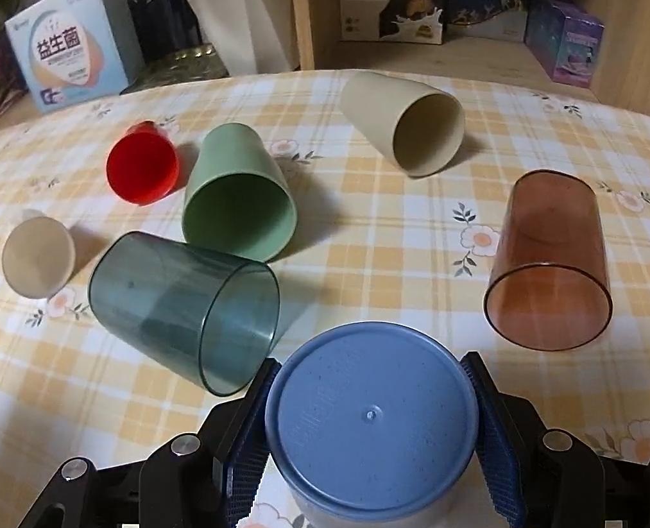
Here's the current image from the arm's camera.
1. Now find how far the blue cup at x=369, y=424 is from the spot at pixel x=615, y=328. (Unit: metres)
They're about 0.207 metres apart.
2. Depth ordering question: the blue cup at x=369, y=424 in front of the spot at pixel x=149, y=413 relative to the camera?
Yes.
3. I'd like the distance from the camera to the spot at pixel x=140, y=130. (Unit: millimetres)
Its depth is about 296 millimetres.
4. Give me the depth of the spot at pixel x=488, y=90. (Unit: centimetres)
41.2 centimetres or so.
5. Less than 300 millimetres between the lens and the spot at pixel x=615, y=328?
Yes.
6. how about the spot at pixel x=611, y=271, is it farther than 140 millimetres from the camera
Yes.
